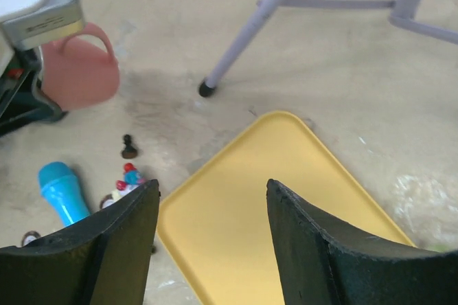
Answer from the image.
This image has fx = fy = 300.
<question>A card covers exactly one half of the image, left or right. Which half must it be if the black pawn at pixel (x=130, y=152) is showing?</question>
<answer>right</answer>
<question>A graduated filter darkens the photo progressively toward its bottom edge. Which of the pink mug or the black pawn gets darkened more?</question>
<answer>the black pawn</answer>
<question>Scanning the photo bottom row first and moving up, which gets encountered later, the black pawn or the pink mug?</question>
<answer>the pink mug</answer>
